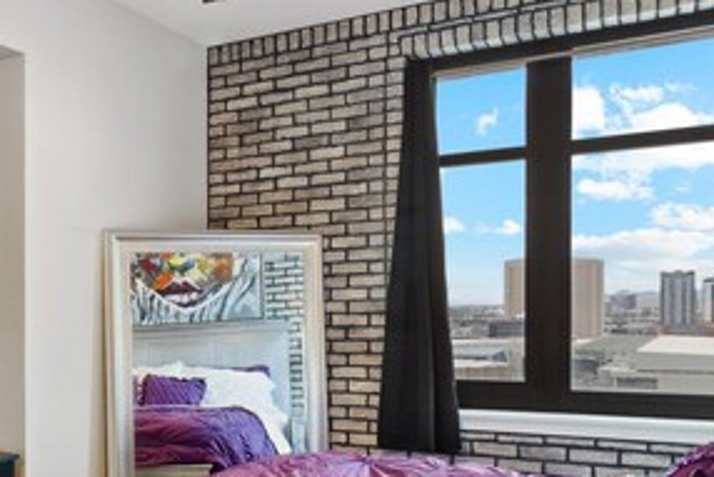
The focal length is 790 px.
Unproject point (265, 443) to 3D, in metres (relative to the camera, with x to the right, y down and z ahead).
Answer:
(-0.43, 0.96, 3.60)

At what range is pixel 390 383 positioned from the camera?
12.2ft

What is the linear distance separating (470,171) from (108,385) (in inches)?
77.2

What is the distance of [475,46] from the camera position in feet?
12.6

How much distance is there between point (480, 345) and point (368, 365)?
53 centimetres

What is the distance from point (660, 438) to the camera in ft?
11.1

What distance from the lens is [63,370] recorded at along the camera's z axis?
3093mm

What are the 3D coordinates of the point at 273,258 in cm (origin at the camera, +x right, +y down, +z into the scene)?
(-42, 10, 387)

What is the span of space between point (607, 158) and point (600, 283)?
54 cm

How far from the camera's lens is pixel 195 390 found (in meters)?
3.51

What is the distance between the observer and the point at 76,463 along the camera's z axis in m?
3.11

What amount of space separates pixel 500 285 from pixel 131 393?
177 centimetres

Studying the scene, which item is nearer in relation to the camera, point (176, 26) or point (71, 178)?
point (71, 178)

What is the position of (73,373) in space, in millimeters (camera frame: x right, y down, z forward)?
(-1191, 562, 3144)

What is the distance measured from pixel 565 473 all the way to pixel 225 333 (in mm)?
1626

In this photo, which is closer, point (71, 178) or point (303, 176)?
point (71, 178)

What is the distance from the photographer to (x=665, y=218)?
11.9ft

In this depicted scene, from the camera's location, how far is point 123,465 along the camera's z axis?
10.5 feet

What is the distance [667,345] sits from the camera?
3.56m

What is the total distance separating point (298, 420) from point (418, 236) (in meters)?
1.04
